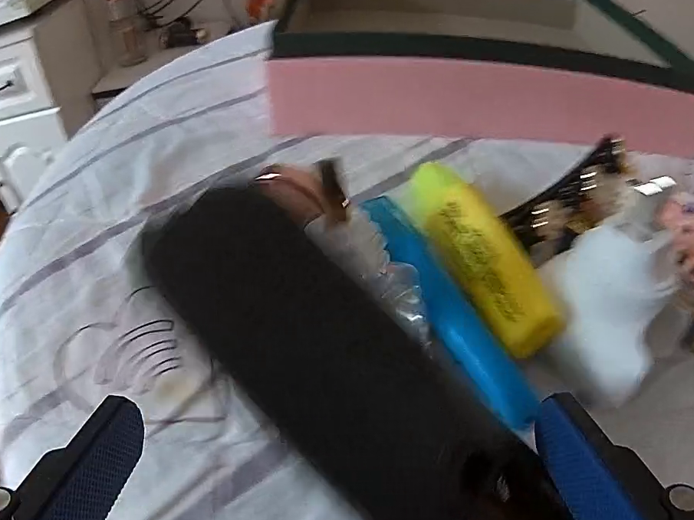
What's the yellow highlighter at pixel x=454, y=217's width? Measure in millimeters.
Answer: 24mm
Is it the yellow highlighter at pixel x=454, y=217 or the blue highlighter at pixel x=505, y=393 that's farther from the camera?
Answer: The yellow highlighter
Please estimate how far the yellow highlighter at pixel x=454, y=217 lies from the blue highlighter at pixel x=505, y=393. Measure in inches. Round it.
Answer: 3in
